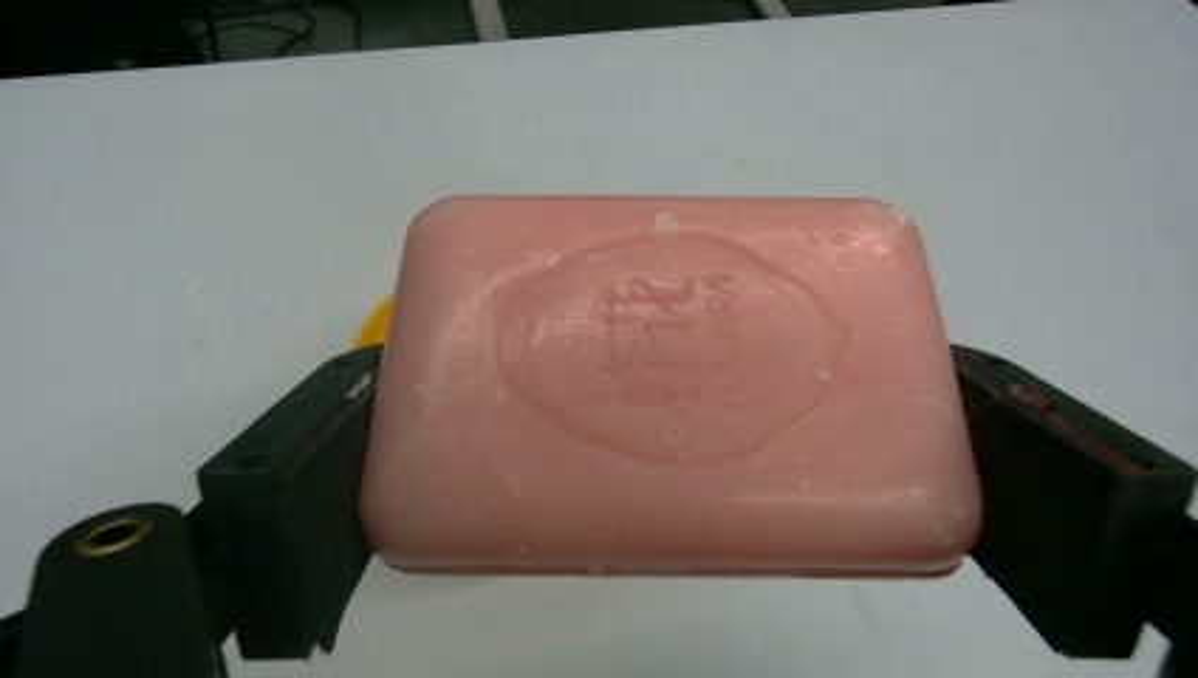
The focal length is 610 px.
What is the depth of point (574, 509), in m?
0.070
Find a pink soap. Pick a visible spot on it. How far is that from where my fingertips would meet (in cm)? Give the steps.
Where the fingertips would meet: pixel (654, 374), depth: about 11.2 cm
Pink soap: pixel (668, 408), depth: about 7.4 cm
Ahead = object depth - fingertip depth = 7.4 - 11.2 = -3.8 cm
Right of the fingertips: about -0.2 cm
Down from the fingertips: about 0.2 cm
Distance = sqrt(ahead^2 + right^2 + down^2) = sqrt((-3.8)^2 + (-0.2)^2 + 0.2^2) = 3.8 cm
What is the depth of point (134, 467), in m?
0.209
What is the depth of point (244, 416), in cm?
22.3
